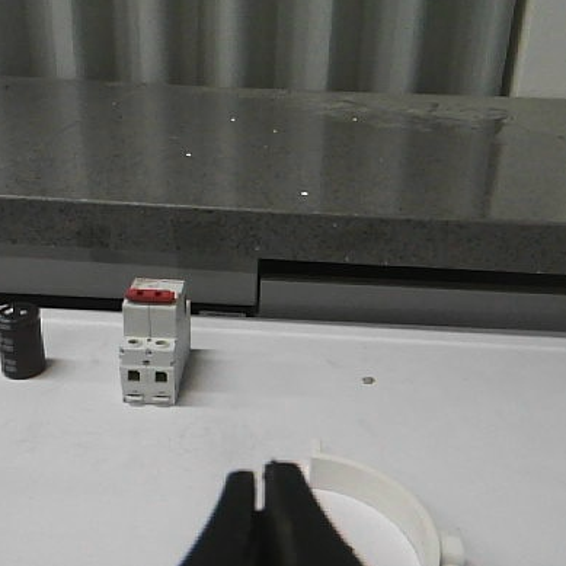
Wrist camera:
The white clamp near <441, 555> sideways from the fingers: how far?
Best guess: 8.3 cm right.
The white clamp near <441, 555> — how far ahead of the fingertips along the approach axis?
Roughly 18.4 cm ahead of the tips.
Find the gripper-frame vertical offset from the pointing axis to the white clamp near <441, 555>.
The gripper should go 15.0 cm down.
